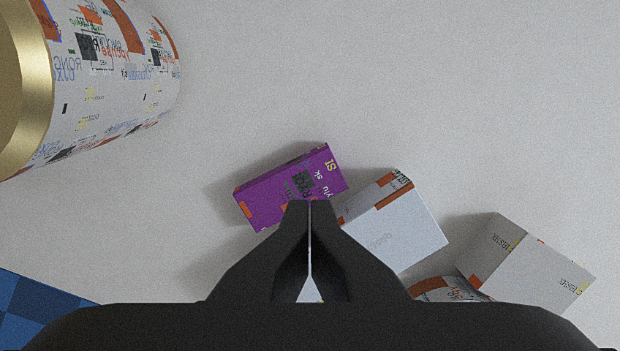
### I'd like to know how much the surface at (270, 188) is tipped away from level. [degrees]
0

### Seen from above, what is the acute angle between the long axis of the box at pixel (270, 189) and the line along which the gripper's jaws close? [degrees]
26

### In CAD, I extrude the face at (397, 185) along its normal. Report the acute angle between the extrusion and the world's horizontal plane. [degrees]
1

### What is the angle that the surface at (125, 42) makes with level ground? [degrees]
90

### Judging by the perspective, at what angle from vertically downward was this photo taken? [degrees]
18

